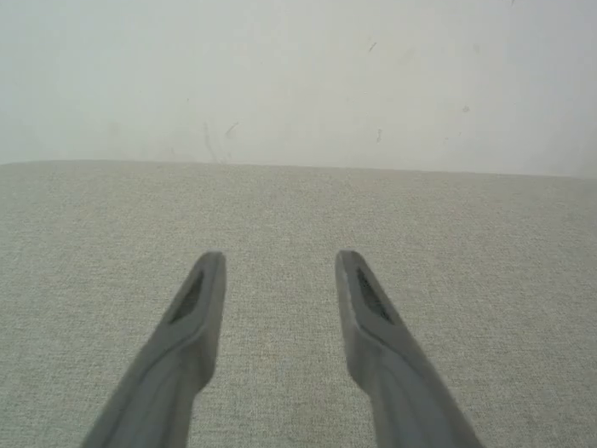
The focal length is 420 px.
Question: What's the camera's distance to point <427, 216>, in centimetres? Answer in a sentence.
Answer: The distance from the camera to point <427, 216> is 38.2 centimeters.

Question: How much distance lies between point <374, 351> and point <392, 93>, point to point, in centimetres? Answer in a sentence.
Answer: Measured point to point, point <374, 351> and point <392, 93> are 57.9 centimeters apart.

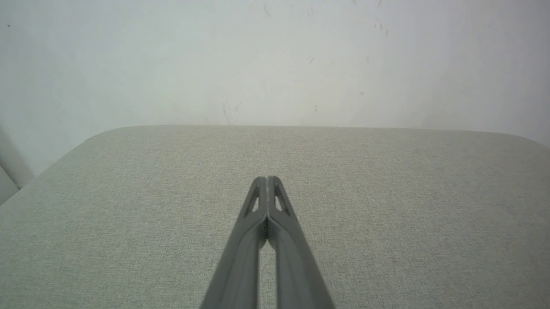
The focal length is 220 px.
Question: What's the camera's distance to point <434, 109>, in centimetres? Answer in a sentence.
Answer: The distance from the camera to point <434, 109> is 66.2 centimeters.

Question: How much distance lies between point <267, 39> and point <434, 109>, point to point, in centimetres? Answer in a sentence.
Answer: Measured point to point, point <267, 39> and point <434, 109> are 54.4 centimeters apart.

